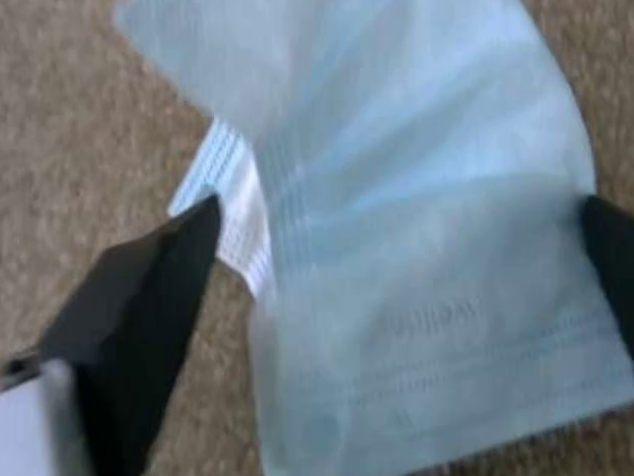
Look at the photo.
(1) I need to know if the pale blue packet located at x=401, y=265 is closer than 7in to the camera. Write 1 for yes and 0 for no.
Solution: 1
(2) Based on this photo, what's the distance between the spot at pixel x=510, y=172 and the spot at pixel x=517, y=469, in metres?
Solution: Approximately 0.056m.
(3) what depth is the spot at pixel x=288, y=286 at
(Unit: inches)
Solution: Approximately 5.5in.
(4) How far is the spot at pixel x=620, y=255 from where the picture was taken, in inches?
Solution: Approximately 4.1in.
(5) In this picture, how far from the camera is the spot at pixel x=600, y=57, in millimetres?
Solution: Approximately 121mm.
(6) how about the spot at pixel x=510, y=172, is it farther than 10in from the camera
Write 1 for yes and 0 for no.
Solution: 0
